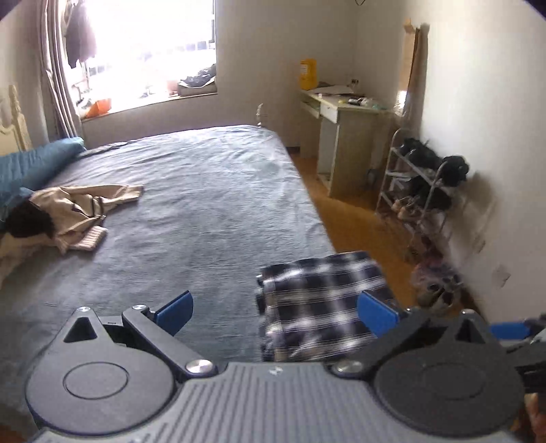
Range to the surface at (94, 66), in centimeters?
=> ~182.6 cm.
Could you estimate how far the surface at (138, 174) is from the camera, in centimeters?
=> ~104.2 cm.
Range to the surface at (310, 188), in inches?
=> ~74.6 in.
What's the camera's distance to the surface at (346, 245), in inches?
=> ~56.4 in.
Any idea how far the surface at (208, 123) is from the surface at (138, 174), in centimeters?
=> ~127.8 cm.
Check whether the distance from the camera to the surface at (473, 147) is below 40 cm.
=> No.
